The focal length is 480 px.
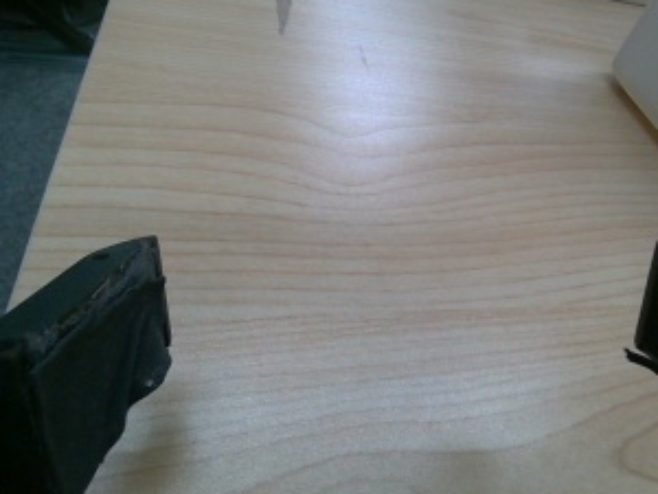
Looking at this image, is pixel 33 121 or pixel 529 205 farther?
pixel 33 121

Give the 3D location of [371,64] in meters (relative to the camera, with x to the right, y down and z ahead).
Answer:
(0.026, -0.111, 0.287)

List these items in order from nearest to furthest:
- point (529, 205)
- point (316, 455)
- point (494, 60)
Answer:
point (316, 455)
point (529, 205)
point (494, 60)

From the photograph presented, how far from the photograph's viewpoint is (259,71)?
0.261m

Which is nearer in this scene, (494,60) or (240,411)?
(240,411)

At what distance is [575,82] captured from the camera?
323 mm

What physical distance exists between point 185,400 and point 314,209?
0.306 ft

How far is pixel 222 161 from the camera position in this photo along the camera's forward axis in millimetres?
212

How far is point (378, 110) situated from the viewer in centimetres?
25.8

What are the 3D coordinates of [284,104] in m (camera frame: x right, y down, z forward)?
(-0.023, -0.074, 0.246)

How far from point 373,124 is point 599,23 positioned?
292 mm

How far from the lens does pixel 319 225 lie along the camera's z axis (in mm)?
199

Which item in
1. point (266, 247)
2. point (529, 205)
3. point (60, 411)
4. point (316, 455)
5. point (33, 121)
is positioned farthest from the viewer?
point (33, 121)

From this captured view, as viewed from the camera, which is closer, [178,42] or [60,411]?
[60,411]

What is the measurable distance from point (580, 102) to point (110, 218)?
29.1 cm

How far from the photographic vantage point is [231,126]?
0.748ft

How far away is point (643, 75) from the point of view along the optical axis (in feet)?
0.966

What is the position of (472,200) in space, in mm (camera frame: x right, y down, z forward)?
(70, -22, 226)

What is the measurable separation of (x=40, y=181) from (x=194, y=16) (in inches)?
41.54

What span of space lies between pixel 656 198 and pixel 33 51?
1680 millimetres

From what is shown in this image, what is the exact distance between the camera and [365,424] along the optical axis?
0.150 meters

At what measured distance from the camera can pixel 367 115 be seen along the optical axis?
0.254 m

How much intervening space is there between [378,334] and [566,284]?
0.305ft
